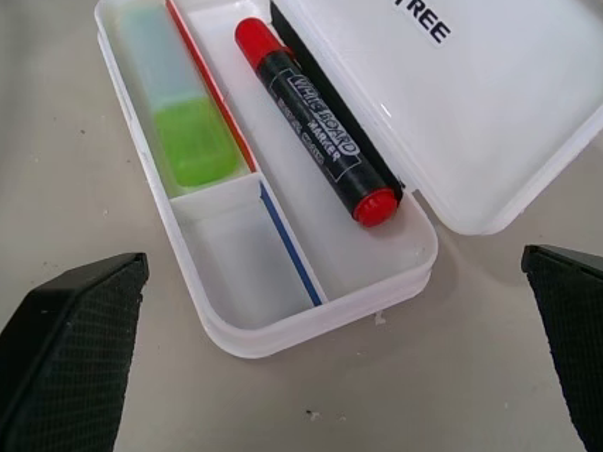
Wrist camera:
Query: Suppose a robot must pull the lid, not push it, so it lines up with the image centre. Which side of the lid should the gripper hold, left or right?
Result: Left.
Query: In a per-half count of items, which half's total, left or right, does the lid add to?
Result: Right.
